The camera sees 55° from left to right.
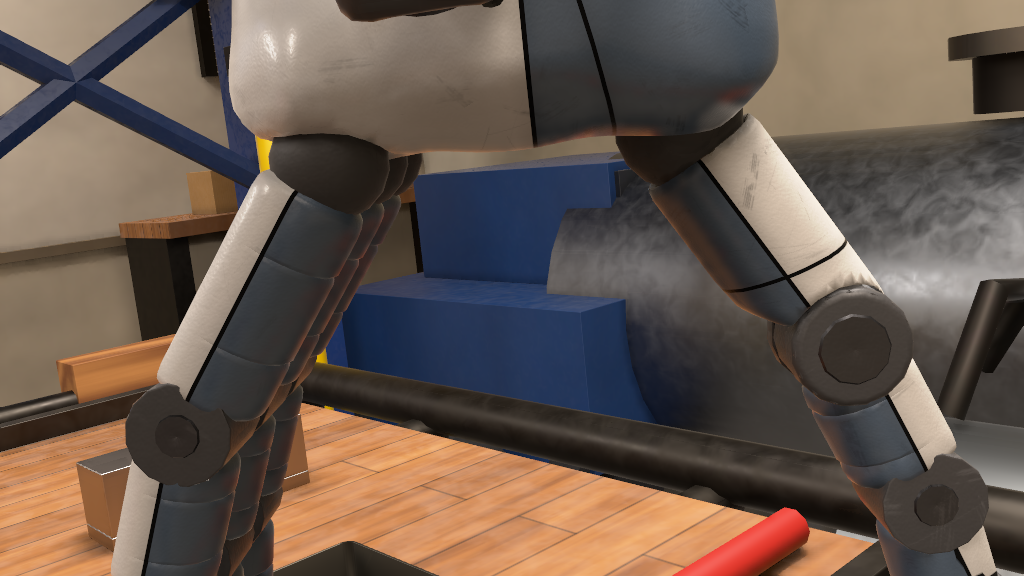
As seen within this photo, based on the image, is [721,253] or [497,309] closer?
[721,253]

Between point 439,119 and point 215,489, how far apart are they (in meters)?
0.072

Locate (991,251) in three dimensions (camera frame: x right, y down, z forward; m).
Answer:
(1.124, -0.086, 2.300)

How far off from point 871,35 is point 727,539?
342.7 cm

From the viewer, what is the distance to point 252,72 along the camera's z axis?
150 millimetres

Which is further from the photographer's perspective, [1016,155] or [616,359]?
[616,359]

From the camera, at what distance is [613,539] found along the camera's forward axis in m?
1.019

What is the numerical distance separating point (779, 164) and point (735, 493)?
1217 millimetres

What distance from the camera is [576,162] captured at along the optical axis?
11.672ft

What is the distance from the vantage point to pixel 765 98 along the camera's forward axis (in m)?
4.329

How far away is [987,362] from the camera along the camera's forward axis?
82.39 inches

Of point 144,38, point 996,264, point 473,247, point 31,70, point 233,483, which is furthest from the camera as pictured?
point 473,247

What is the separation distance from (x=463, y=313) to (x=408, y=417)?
1.496 meters

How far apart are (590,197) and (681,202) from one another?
10.323 feet

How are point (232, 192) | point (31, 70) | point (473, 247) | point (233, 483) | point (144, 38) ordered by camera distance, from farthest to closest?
point (232, 192) → point (473, 247) → point (144, 38) → point (31, 70) → point (233, 483)

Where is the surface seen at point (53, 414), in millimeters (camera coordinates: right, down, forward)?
(-772, 213, 1652)

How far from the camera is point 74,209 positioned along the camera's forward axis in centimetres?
472.6

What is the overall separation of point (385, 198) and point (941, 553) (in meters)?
0.122

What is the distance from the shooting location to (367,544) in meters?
1.072

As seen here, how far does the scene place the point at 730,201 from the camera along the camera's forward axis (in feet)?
0.560

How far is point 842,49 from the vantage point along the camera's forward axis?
4031mm

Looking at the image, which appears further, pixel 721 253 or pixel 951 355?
pixel 951 355

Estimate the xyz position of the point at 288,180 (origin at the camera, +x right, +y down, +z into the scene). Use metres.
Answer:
(-0.035, -0.017, 0.153)
